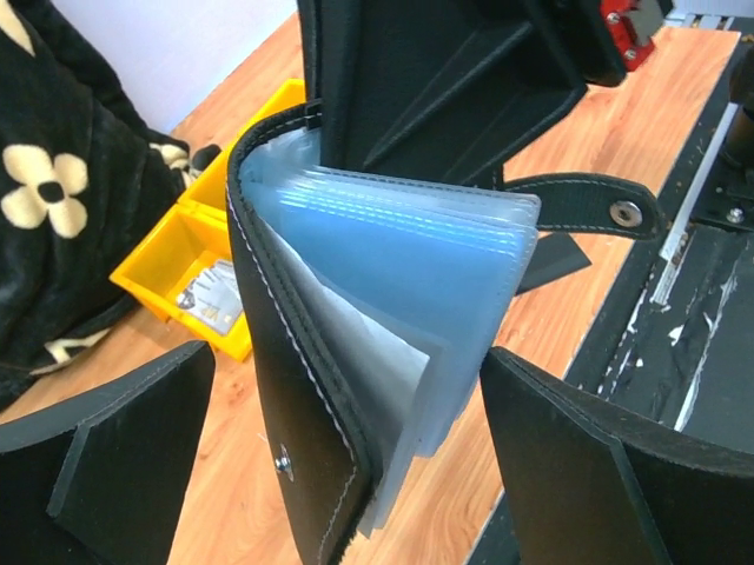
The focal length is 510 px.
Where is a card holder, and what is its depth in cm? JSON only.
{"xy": [370, 338], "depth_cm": 9.5}
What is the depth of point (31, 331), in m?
0.545
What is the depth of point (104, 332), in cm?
60.8
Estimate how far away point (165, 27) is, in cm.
78.3
